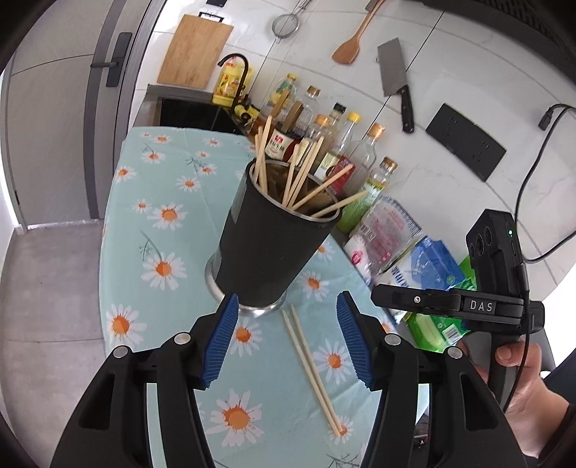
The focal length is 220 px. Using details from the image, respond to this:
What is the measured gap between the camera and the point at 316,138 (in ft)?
1.700

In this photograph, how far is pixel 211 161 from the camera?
1.614 ft

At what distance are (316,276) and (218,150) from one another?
0.427 m

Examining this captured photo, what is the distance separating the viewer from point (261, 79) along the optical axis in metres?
0.884

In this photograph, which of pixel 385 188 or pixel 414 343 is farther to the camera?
pixel 385 188

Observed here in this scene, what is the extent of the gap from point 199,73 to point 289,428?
122.6cm

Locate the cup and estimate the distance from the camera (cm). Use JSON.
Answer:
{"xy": [268, 238], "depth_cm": 19.5}

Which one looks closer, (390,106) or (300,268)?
(300,268)

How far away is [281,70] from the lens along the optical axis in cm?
75.7

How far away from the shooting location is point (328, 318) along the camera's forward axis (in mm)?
327

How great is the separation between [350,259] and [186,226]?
32.2cm

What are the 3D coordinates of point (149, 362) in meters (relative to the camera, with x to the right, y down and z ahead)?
(-0.052, 0.046, 0.062)

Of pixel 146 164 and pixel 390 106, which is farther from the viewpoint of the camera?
pixel 390 106

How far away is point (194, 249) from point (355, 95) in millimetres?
568

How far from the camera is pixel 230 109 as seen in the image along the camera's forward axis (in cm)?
88.0

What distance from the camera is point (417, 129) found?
15.51 inches

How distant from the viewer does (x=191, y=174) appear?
425 mm

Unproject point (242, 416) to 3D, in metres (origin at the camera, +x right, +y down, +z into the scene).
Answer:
(-0.049, 0.185, 0.177)
